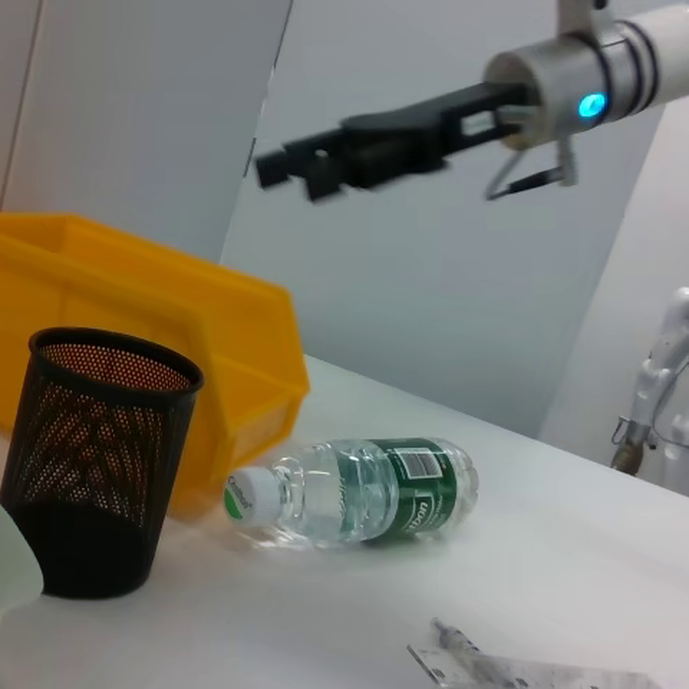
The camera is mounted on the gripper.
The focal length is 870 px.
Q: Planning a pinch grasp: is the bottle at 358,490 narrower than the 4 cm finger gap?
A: no
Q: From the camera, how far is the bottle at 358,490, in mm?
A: 496 mm
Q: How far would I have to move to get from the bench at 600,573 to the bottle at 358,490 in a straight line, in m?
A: 0.208 m
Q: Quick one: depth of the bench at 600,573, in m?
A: 0.588 m
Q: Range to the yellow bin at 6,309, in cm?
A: 52.2 cm
